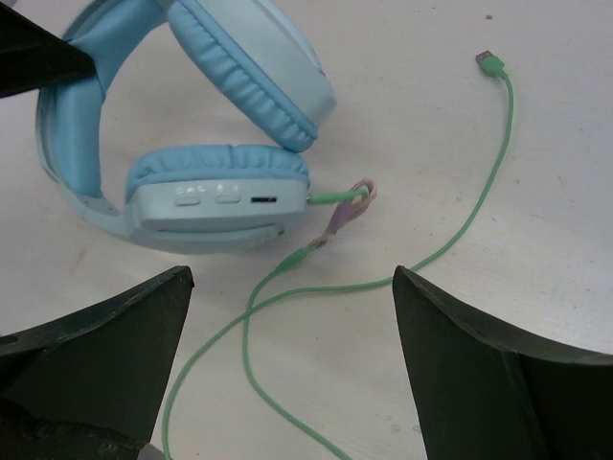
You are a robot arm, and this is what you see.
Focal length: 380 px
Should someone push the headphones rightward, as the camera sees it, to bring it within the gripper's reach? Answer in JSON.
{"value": "yes"}
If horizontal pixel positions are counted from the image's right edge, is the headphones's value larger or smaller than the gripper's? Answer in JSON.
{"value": "larger"}
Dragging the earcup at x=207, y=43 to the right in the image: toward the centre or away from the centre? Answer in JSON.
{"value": "toward the centre"}
